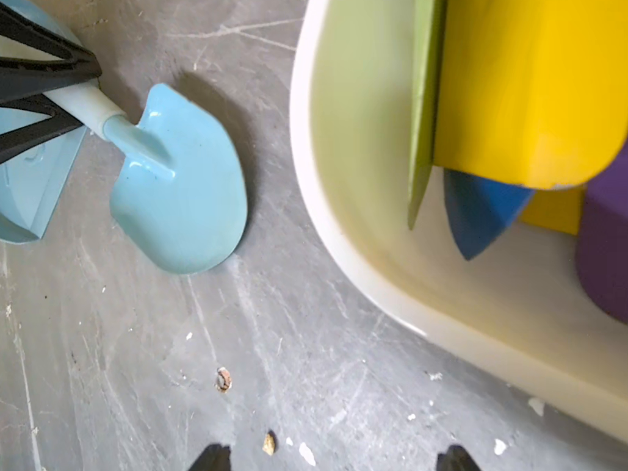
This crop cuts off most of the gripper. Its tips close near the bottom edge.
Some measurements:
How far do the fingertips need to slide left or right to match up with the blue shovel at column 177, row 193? Left: 7.7 centimeters.
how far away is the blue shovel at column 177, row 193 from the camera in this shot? Approx. 21.0 centimeters.
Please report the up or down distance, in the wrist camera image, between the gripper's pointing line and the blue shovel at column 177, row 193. Up: 1.0 centimeters.
